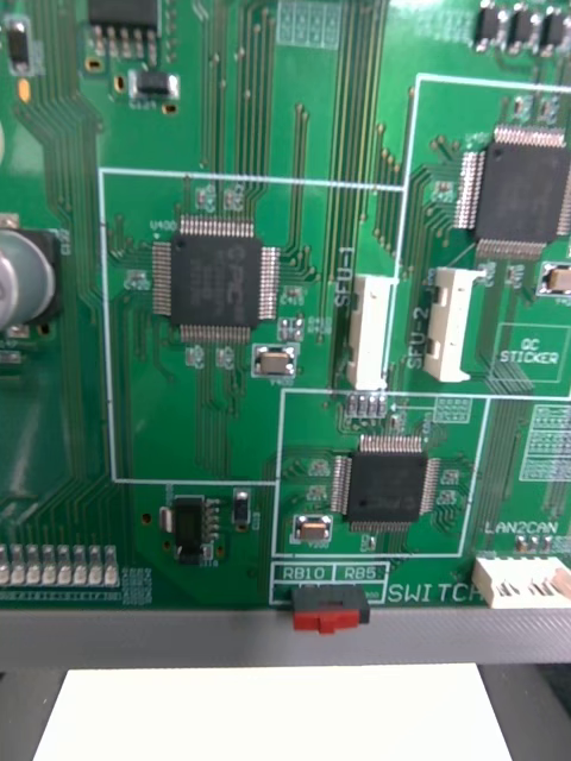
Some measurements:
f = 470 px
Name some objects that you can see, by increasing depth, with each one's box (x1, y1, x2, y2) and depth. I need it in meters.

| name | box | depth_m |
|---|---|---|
| green circuit board | [0, 0, 571, 609] | 0.053 |
| gray plastic bar | [0, 609, 571, 671] | 0.065 |

